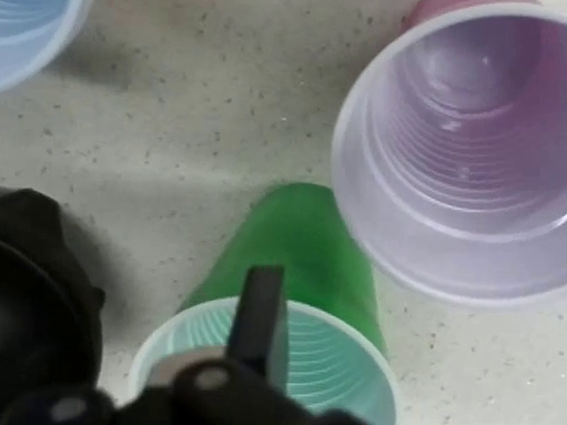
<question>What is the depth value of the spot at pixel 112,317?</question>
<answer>419 millimeters</answer>
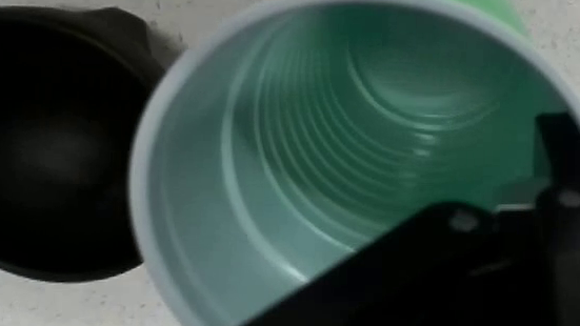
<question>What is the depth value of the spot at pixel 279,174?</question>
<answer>198 millimeters</answer>
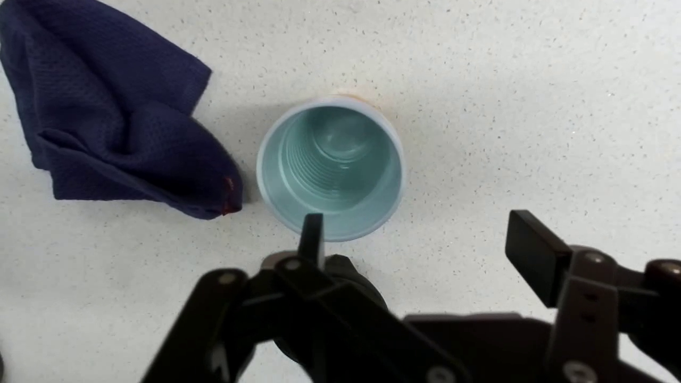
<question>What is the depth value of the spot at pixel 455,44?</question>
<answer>341 millimeters</answer>
